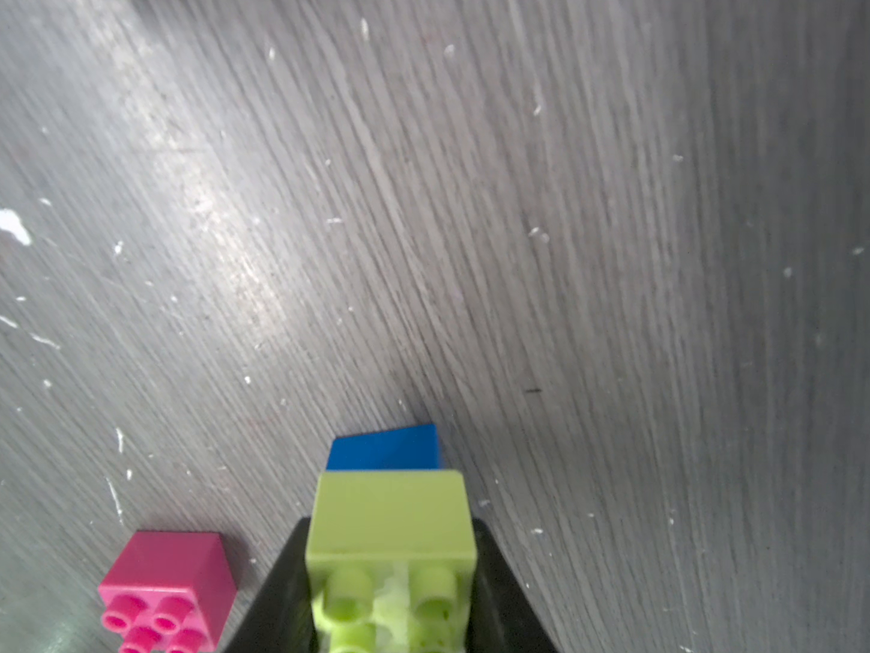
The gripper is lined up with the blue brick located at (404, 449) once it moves zero millimetres right and four millimetres up.
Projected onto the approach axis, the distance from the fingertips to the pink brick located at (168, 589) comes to fourteen millimetres.
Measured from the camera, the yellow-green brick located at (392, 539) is eighty millimetres away.
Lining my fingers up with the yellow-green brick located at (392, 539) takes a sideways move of two millimetres left.
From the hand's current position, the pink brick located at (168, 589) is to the left.
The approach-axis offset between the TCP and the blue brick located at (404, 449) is twenty-three millimetres.
